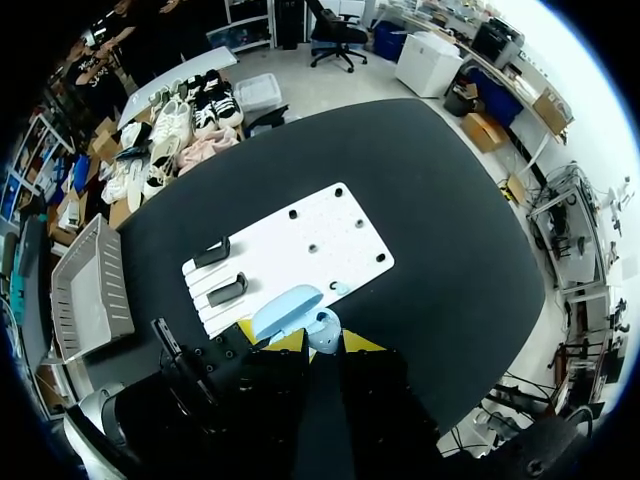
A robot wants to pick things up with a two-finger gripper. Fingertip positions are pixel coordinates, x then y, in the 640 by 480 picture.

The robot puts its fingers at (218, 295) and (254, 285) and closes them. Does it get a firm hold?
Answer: No

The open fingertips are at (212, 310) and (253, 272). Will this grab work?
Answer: Yes

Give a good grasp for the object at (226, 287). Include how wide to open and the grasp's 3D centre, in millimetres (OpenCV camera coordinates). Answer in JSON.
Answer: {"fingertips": [[226, 279], [239, 306]], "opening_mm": 43, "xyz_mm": [-129, 59, 274]}

